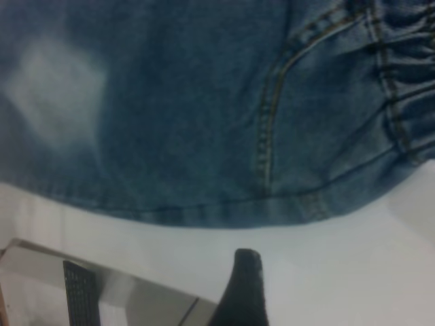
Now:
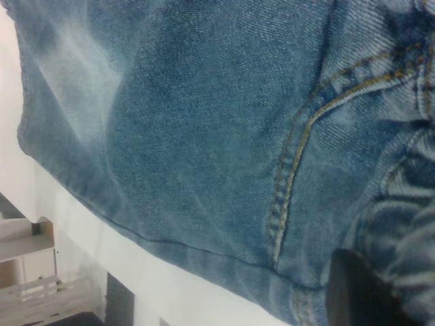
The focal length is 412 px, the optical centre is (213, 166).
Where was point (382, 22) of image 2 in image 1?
out of view
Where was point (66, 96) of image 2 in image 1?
[39, 110]
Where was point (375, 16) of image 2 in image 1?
out of view
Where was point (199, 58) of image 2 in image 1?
[182, 43]
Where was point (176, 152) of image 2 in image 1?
[166, 127]
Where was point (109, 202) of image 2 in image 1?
[99, 193]
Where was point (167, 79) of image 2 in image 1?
[155, 65]
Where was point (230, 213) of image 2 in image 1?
[222, 164]
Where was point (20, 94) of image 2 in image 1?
out of view
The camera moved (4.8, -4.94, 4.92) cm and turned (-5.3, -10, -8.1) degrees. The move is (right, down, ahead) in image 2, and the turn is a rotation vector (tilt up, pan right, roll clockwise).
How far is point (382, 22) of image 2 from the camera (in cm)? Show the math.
Match in image 1: out of view, so can't triangulate
Depth by eye ≈ 15.0 cm
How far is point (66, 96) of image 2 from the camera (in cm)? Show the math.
Match in image 1: (39, 110)
Lens distortion: small
With the camera's turn undone = (39, 110) rotated by (5.3, 10, 8.1) degrees = (128, 56)
Shift in x = 128 - 66 = 62 px
Pixels from centre = 128 - 213 = -85 px
Depth = (focal length * move right - pixels from centre * move ahead) / shift = (412 * 4.8 - (-85) * 4.92) / 62 = (1977.6 - (-418.2)) / 62 = 2395.8 / 62 = 38.6 cm
